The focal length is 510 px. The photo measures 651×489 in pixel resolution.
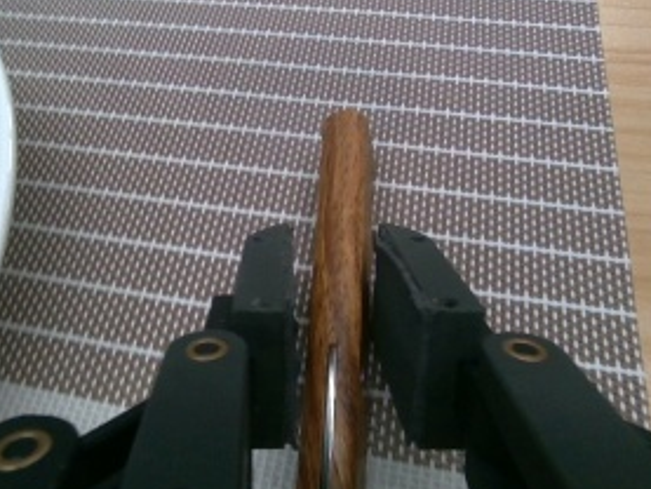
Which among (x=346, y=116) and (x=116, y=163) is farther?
(x=116, y=163)

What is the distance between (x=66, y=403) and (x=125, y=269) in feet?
0.106

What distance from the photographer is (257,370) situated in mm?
74

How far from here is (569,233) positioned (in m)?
0.122

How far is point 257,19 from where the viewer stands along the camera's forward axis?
159 mm

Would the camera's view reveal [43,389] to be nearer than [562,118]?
Yes

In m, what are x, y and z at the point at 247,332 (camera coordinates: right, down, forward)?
(-0.011, 0.013, 0.072)

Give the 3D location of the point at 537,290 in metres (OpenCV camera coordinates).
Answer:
(0.046, 0.010, 0.116)

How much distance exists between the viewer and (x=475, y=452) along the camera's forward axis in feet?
0.235

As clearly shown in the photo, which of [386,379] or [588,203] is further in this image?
[588,203]

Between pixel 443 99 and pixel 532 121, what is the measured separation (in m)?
0.024

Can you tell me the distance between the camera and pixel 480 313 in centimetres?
7.2

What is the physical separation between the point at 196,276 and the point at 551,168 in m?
0.091

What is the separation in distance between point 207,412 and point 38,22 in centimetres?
16.3

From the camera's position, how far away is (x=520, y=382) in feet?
0.207

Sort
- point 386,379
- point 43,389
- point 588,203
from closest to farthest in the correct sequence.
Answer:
point 386,379
point 43,389
point 588,203

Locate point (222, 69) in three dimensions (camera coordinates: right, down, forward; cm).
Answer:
(-3.1, -5.2, 15.0)

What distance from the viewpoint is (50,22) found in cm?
16.2

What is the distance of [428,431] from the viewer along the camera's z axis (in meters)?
0.076

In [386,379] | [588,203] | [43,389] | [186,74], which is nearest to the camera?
[386,379]

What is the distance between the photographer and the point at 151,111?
142 millimetres

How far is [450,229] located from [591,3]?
9.3 cm
